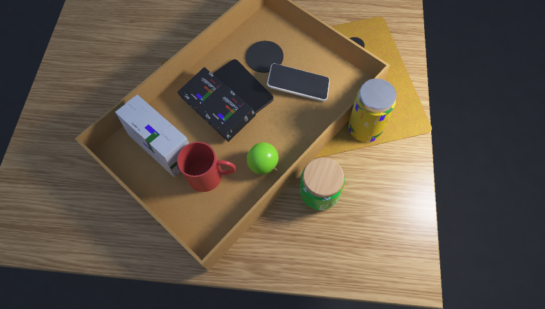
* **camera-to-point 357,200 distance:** 89.2 centimeters
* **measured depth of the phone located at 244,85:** 100.6 centimeters
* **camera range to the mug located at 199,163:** 92.9 centimeters
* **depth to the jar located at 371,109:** 81.6 centimeters
